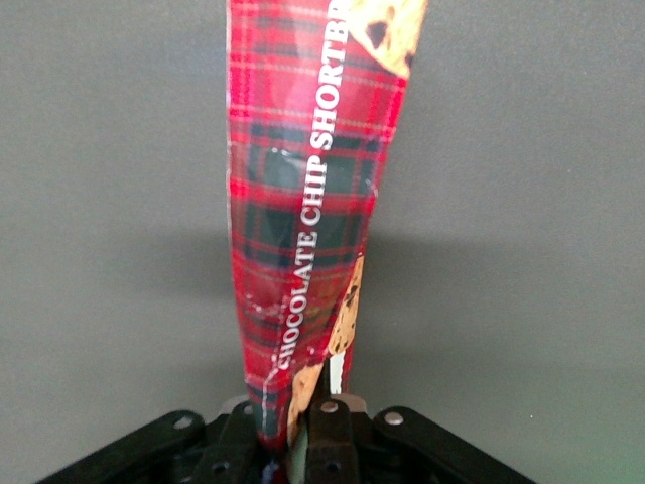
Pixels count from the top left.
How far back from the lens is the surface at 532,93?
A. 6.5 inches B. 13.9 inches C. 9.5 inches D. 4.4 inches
A
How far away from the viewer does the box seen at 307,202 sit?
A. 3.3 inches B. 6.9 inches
A
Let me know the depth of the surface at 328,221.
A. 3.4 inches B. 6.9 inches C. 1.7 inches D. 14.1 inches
A
